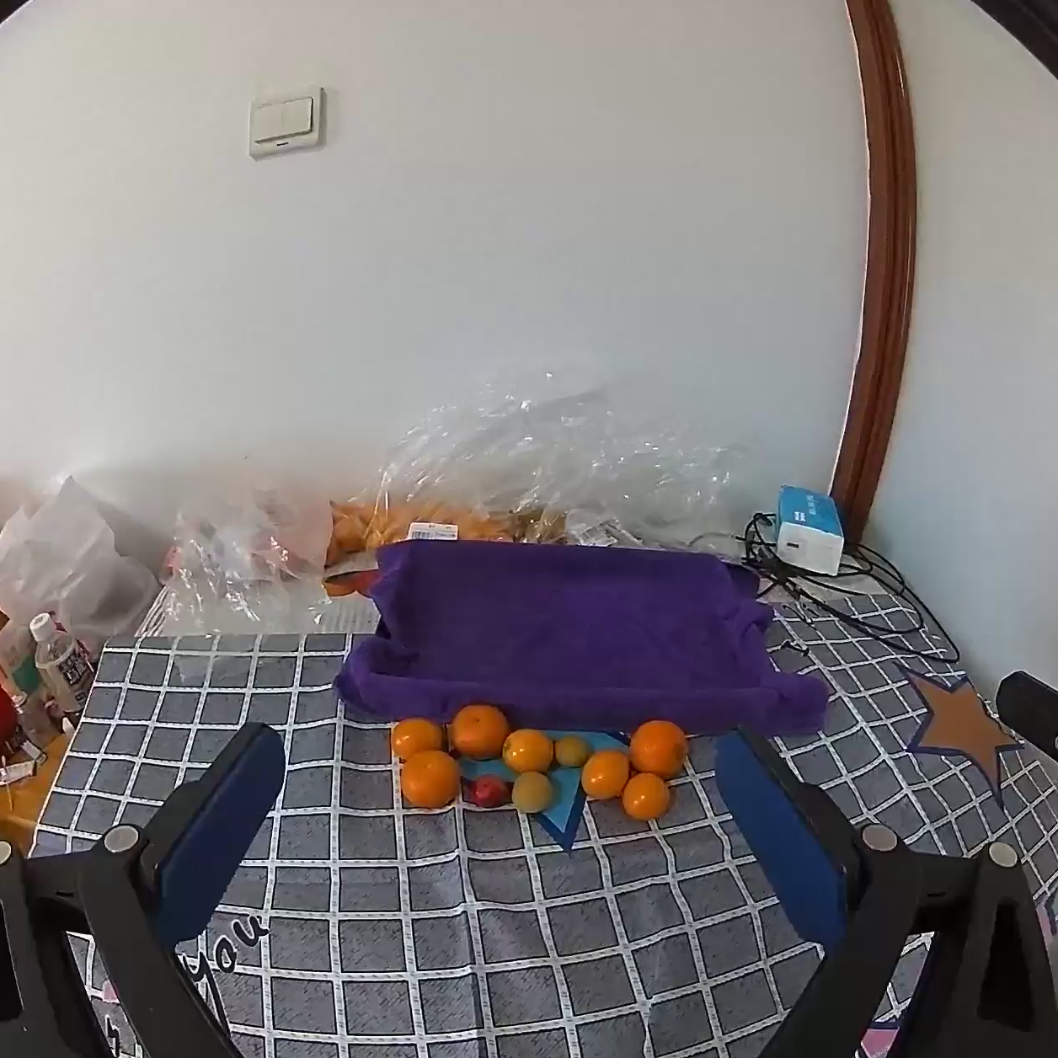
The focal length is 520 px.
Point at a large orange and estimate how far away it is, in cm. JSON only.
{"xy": [478, 729], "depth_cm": 34.2}
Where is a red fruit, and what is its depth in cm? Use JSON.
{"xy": [488, 790], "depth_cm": 31.3}
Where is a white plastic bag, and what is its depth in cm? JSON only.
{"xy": [77, 547], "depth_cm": 46.8}
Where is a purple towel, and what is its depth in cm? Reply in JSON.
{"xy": [582, 638], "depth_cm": 45.6}
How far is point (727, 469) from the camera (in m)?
0.592
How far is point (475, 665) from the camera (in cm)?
42.5
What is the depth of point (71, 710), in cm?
42.0
